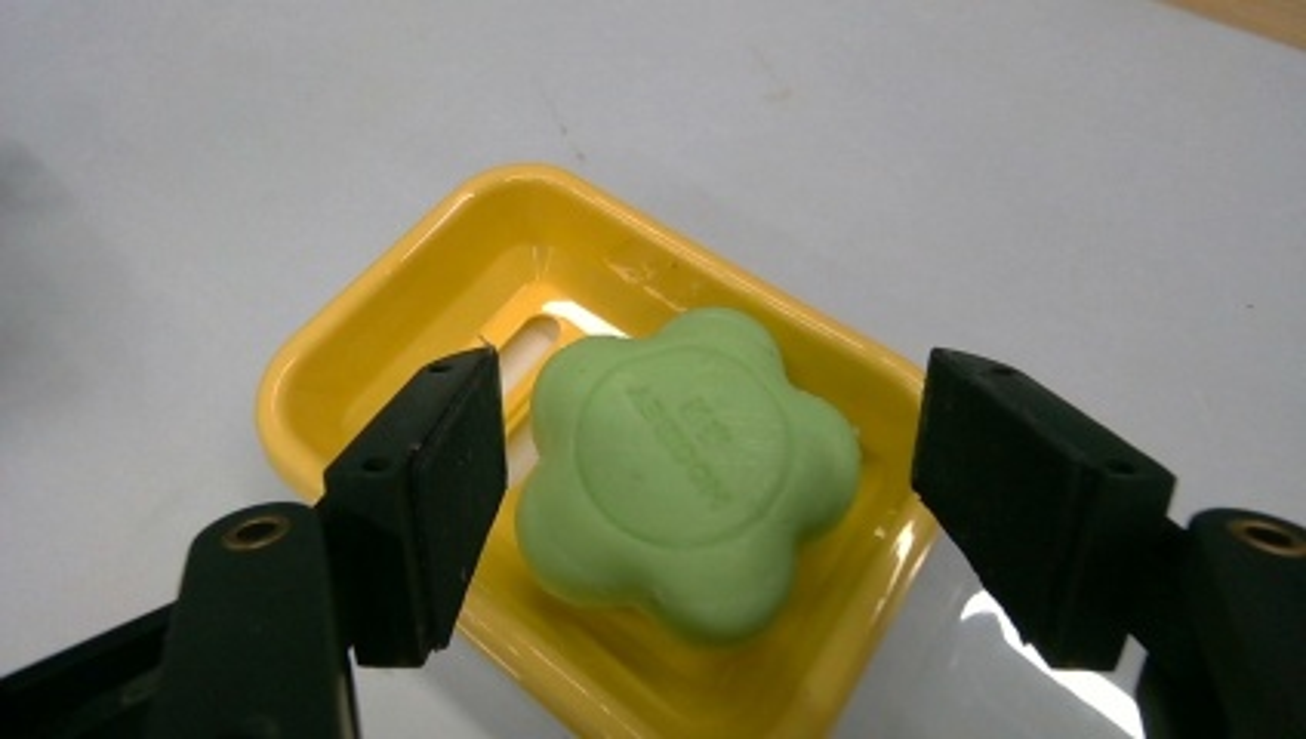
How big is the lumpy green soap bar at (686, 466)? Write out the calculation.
Actual size: about 5.8 cm
Edges: (535, 422), (842, 512)
Size in the image = sqrt((842 - 535)^2 + (512 - 422)^2) = 320 px
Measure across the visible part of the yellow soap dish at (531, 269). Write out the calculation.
Actual size: about 12.9 cm
Edges: (321, 312), (886, 626)
Size in the image = sqrt((886 - 321)^2 + (626 - 312)^2) = 646 px
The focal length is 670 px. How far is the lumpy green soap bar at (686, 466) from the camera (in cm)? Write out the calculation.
Depth = focal length * actual size / size in the image = 670 * 5.8 / 320 = 12.1 cm
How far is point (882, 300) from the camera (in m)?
0.185
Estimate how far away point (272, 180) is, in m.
0.212
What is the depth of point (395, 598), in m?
0.069
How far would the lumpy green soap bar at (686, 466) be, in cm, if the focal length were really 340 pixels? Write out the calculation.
Depth = focal length * actual size / size in the image = 340 * 5.8 / 320 = 6.2 cm
